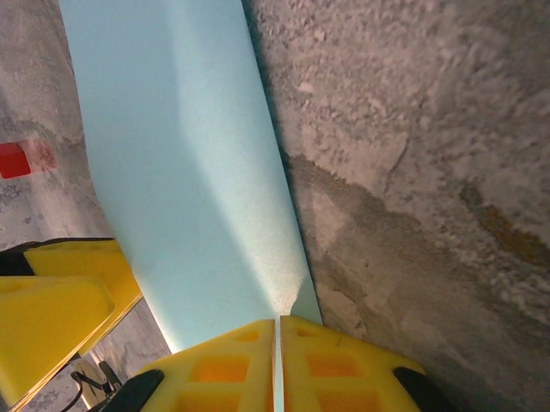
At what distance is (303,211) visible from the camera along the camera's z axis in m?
0.075

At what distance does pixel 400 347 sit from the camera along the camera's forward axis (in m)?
0.066

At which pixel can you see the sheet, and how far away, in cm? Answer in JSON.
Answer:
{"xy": [181, 154], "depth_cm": 9.6}

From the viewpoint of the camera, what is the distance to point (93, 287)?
118mm

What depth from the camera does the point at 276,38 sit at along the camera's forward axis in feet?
0.212

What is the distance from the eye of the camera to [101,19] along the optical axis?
0.107m

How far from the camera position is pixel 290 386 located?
0.059 metres

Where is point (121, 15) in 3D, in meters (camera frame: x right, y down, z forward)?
(-0.045, -0.055, 0.096)

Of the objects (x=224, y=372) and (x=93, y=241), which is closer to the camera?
(x=224, y=372)

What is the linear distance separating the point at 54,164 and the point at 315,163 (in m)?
0.297

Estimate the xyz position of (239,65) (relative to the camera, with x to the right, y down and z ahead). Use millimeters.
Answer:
(-8, -30, 71)

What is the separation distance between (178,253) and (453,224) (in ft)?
0.309

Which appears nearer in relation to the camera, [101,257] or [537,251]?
[537,251]

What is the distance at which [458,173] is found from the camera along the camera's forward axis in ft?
0.157

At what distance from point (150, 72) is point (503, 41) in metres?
0.085

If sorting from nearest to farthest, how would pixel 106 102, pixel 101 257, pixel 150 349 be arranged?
1. pixel 106 102
2. pixel 101 257
3. pixel 150 349

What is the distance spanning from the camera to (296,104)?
66 millimetres
